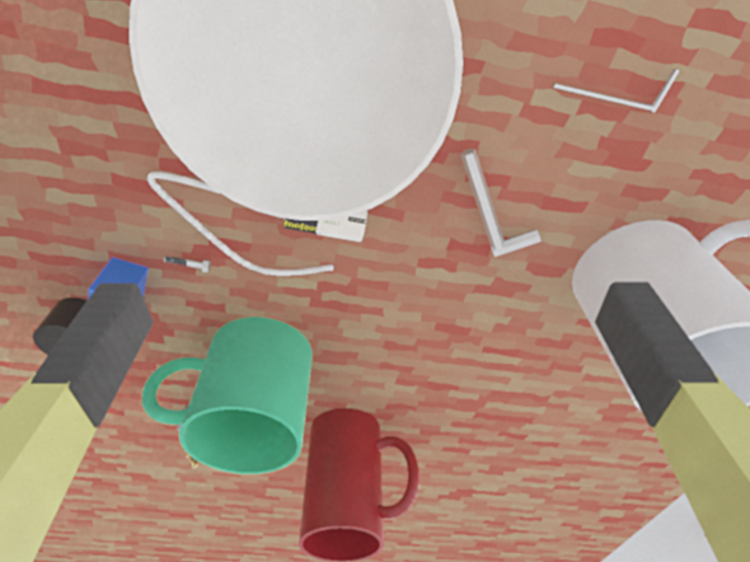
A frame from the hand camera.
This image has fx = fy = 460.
Are my fingertips within 80 mm of the bowl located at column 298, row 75? Reply YES or NO.
Answer: NO.
how far forward along the gripper's pointing direction is the bolt located at column 190, row 262 relative to the finger tips
Answer: 182 mm.
How far must I translate sideways so my jaws align with the hex key located at column 620, row 99?
Answer: 142 mm right.
Measured only along the gripper's pointing direction, how far away from the fingertips is the hex key located at column 488, row 209?
Answer: 183 mm.
State whether point column 441, row 392 appears left or right of the gripper.
Answer: Right.
Tell me the along-axis distance from the gripper's tips to the mug located at column 247, row 380.
Answer: 124 mm.
How far forward of the tool tip is the hex key located at column 620, row 99, along the tool axis?
Answer: 191 mm.
What's the approach-axis offset to the mug located at column 692, row 296 from the fingertips?
Answer: 117 mm.
